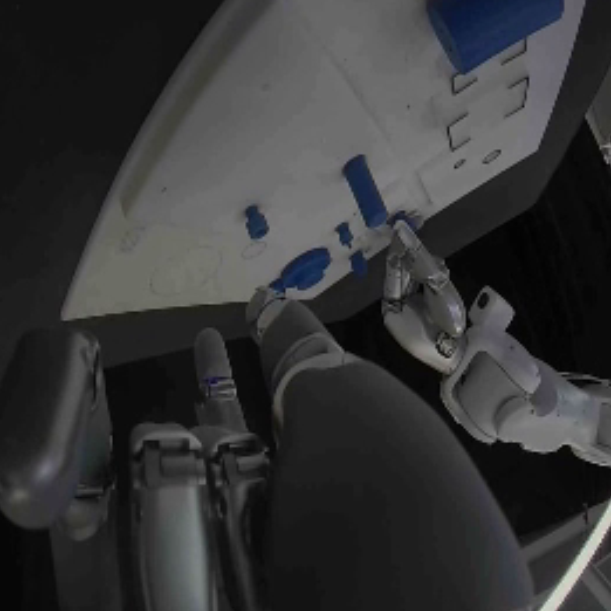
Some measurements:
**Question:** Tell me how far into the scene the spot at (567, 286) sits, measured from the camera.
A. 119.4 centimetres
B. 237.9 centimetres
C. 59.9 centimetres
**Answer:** A

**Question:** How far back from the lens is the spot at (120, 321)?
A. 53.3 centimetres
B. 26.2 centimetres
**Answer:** B

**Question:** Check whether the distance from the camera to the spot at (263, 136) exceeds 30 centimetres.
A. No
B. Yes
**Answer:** A

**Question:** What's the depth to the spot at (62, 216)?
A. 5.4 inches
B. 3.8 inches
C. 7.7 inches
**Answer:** A

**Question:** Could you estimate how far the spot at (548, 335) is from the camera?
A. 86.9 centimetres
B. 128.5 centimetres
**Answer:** B

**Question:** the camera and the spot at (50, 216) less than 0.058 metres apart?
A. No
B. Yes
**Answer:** A

